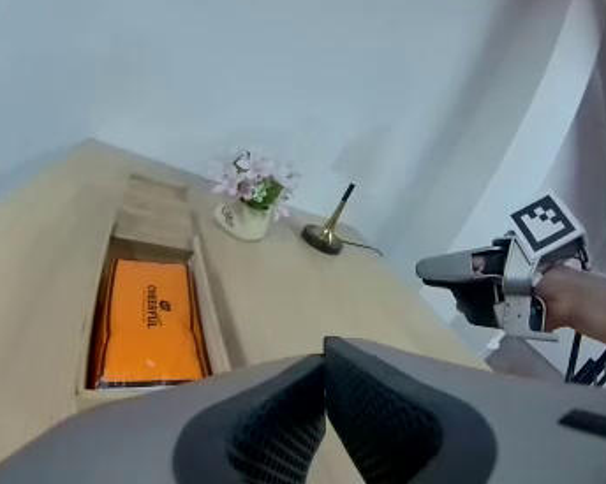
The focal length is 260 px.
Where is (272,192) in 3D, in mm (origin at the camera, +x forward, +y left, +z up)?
(533, 64, 100)

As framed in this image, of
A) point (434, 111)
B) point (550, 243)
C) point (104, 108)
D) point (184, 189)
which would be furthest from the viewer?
point (434, 111)

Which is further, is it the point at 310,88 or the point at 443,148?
the point at 443,148

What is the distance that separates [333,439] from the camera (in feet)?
0.898

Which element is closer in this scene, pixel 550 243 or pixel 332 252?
pixel 550 243

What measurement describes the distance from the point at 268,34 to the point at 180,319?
0.800m

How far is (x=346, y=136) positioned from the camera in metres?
0.910

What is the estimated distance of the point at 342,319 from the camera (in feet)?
1.654

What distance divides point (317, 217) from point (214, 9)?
0.771 m

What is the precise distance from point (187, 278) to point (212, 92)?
2.098ft

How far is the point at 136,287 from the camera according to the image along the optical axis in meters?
0.237

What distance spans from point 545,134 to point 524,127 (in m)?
0.239

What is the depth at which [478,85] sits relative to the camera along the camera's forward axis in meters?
0.979

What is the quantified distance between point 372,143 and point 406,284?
464mm

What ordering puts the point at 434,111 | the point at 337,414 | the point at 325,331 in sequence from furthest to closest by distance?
the point at 434,111 > the point at 325,331 > the point at 337,414

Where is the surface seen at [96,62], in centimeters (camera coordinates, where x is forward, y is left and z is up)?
(53.2, 57.8, 46.9)

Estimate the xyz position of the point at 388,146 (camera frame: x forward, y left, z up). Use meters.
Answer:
(0.634, -0.220, 0.245)

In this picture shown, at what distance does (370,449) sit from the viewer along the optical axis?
0.081 metres

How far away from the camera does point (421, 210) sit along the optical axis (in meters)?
1.231

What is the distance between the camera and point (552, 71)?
2.570ft

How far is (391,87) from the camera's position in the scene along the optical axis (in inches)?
33.89

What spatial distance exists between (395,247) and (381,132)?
0.814m

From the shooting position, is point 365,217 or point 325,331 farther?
point 365,217
